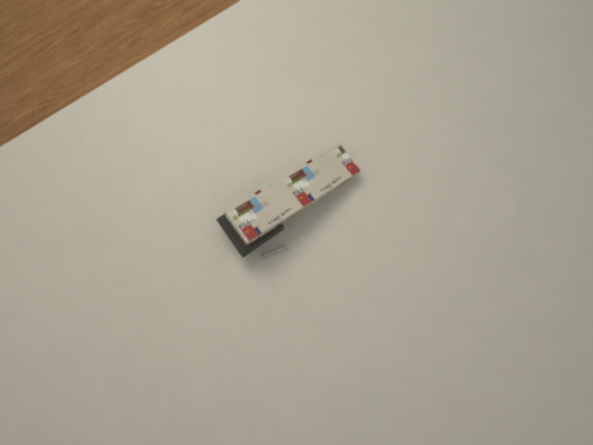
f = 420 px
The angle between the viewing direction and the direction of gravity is 12°.
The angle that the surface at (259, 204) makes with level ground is 12°.
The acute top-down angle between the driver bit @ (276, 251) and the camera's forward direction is 68°.
